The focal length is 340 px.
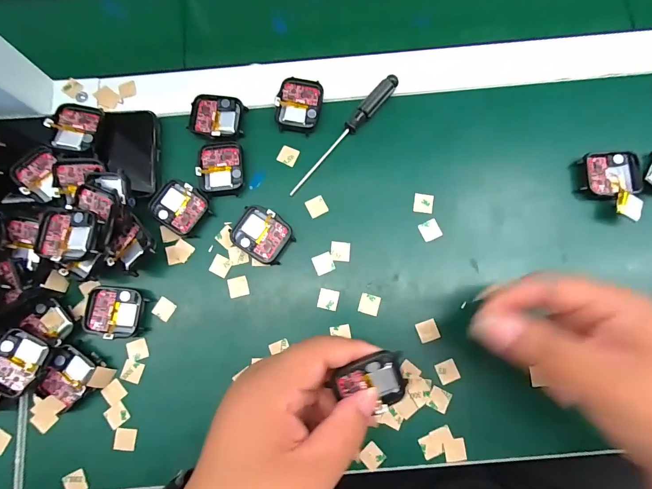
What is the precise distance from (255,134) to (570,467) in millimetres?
467

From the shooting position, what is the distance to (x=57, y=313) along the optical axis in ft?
0.87

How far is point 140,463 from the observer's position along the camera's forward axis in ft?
0.83

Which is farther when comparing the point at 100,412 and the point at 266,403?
the point at 100,412

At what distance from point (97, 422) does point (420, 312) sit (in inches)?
10.33

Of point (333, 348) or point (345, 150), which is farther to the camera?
point (345, 150)

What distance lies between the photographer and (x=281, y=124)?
296 millimetres

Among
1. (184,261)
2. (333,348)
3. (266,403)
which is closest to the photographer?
(266,403)

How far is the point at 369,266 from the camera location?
0.911ft

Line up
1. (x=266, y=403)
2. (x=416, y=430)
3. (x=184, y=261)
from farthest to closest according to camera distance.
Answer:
(x=184, y=261) → (x=416, y=430) → (x=266, y=403)

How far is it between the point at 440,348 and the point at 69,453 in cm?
29.4

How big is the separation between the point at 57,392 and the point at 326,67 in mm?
356

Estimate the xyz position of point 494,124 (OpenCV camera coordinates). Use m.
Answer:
(0.145, -0.103, 0.300)

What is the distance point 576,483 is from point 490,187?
1.052 ft

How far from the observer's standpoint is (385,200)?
287 mm

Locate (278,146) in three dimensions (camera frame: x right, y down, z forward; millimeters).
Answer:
(-40, -84, 297)

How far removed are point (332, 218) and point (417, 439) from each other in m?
0.18

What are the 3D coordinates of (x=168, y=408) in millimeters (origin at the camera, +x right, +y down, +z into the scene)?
(-121, 126, 262)

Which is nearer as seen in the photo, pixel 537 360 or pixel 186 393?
pixel 537 360

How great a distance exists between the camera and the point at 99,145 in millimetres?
284

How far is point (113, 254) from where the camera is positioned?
0.867 ft

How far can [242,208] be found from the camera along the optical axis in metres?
0.28

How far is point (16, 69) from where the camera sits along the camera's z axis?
0.27 metres
